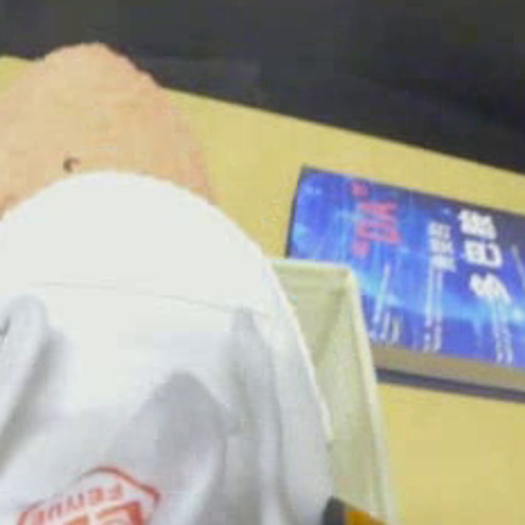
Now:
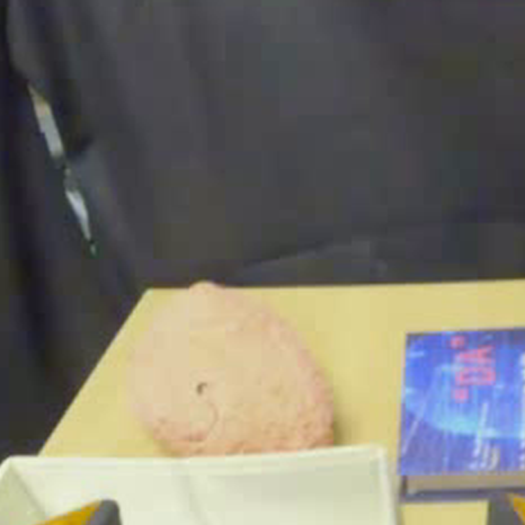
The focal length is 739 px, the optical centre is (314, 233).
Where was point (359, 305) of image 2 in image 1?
[242, 125]
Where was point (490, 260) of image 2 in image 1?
[390, 122]
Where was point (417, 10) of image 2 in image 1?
out of view
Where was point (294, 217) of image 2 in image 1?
[179, 30]
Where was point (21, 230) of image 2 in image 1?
out of view
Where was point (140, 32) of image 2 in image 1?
out of view
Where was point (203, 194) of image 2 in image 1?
out of view
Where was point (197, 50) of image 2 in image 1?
out of view
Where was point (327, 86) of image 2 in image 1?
out of view
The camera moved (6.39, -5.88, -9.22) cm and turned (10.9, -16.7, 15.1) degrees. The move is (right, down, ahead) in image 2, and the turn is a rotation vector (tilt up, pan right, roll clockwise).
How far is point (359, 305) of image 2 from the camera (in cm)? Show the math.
In image 1: (242, 125)
Lens distortion: too large to triangulate
Estimated depth ≈ 72.3 cm
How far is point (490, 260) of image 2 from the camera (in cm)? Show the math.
In image 1: (390, 122)
Lens distortion: too large to triangulate
Estimated depth ≈ 83.7 cm
